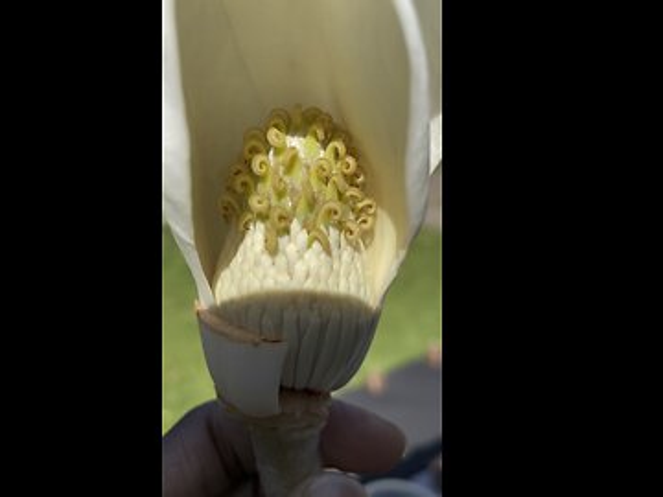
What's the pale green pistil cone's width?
0.029 metres
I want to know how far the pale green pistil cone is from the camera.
0.302 metres
